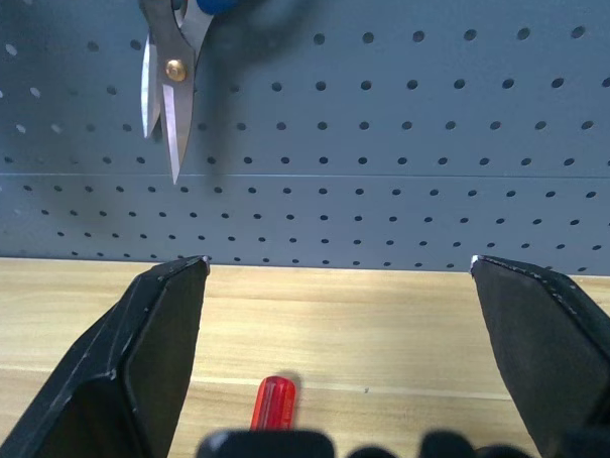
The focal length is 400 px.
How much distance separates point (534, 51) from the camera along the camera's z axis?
0.20 meters

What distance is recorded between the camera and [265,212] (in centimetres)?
30.0

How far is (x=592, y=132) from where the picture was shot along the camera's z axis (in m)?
0.23

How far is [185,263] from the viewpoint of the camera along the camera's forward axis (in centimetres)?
9.1

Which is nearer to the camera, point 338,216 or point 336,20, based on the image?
point 336,20

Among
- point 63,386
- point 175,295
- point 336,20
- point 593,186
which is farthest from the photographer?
point 593,186

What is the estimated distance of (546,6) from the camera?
7.36 inches

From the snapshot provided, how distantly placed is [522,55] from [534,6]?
0.077ft

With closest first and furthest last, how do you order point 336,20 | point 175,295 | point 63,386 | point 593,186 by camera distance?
point 63,386 < point 175,295 < point 336,20 < point 593,186

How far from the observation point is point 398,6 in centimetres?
19.3

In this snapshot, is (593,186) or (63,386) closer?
(63,386)

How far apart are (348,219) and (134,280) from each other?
0.23 metres

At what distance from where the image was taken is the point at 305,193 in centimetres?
28.2

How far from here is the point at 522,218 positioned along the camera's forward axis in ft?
0.91

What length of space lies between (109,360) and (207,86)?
199mm

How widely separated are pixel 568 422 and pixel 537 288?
2.4cm

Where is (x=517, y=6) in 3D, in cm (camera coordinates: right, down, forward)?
(10.2, -10.7, 18.8)

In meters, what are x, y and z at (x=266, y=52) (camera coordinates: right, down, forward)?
(-0.021, -0.094, 0.213)

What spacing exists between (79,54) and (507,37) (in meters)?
0.23

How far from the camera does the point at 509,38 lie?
0.20 metres

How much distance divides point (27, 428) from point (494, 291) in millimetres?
94

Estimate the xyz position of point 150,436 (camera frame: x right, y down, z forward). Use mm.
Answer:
(-27, 36, 68)

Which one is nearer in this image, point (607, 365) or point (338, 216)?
point (607, 365)
